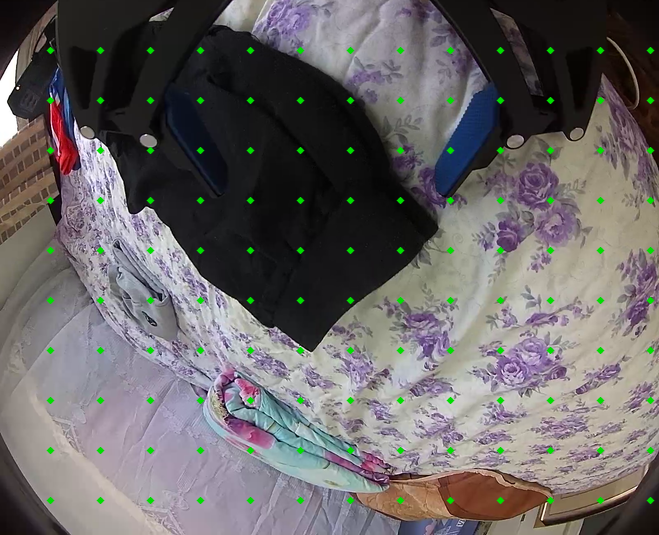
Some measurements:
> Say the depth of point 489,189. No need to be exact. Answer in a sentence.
The depth of point 489,189 is 0.09 meters.
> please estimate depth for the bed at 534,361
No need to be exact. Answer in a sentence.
The camera's distance to the bed at 534,361 comes out to 0.11 meters.
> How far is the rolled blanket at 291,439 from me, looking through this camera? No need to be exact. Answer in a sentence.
The camera's distance to the rolled blanket at 291,439 comes out to 0.40 meters.
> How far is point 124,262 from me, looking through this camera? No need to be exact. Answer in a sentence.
The z-distance from the camera to point 124,262 is 0.43 meters.
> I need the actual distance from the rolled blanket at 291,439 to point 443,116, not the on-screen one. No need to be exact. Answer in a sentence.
Taking depth into account, the rolled blanket at 291,439 and point 443,116 are 0.53 meters apart.
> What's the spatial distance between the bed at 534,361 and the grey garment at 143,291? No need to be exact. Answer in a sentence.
Going straight from the bed at 534,361 to the grey garment at 143,291 covers 0.61 meters.
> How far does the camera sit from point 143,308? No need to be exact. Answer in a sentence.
Seen from the camera, point 143,308 lies at a depth of 0.46 meters.
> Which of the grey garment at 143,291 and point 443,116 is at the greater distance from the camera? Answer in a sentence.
Measured from the camera, the farther of the grey garment at 143,291 and point 443,116 is the grey garment at 143,291.
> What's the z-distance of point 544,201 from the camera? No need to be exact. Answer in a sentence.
The depth at point 544,201 is 0.07 meters.
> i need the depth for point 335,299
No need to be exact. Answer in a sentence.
The picture puts point 335,299 at a depth of 0.14 meters.
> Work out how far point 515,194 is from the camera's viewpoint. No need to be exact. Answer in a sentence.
Looking through the camera, point 515,194 is about 0.08 meters away.
